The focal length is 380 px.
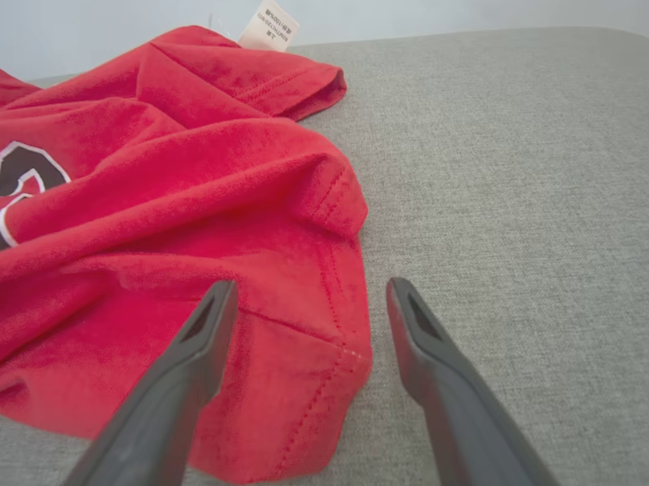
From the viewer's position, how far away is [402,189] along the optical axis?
0.582 ft

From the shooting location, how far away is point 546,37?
32.9cm

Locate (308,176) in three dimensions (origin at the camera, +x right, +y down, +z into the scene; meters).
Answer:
(-0.006, -0.026, 0.149)

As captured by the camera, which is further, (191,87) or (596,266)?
(191,87)

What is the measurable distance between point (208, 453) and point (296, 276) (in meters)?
0.066

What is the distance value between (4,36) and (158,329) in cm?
62.0

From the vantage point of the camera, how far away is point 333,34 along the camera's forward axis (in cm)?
52.5

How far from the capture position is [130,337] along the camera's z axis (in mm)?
129

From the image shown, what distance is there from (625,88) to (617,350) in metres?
0.209

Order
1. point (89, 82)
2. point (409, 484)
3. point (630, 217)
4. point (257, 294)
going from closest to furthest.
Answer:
point (409, 484)
point (257, 294)
point (630, 217)
point (89, 82)

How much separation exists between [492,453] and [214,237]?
0.392ft

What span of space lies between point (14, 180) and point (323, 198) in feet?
0.529

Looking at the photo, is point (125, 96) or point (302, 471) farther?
point (125, 96)

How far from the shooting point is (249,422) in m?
0.106

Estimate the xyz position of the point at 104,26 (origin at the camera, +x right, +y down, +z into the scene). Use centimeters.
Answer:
(-29.0, -28.6, 51.2)

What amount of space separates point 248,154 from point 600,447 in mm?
158

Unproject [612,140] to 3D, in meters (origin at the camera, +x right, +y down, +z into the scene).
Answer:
(0.152, -0.054, 0.198)

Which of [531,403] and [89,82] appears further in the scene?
[89,82]

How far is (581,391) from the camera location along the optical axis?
0.109 m

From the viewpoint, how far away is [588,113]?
8.64 inches

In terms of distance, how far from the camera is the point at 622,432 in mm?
101

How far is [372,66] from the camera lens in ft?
0.950

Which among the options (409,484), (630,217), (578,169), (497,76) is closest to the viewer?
(409,484)
